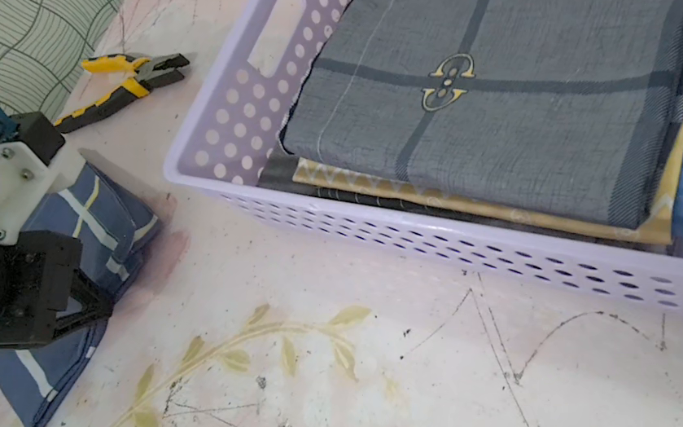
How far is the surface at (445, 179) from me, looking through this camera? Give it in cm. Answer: 26.8 cm
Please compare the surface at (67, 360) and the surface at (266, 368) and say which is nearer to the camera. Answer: the surface at (266, 368)
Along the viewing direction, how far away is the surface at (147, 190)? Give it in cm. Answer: 53.4 cm
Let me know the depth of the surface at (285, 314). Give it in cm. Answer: 37.7 cm
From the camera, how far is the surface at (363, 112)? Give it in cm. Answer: 32.4 cm
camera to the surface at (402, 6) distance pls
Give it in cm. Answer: 35.1 cm
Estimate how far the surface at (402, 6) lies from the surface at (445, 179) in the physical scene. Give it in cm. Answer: 13.5 cm
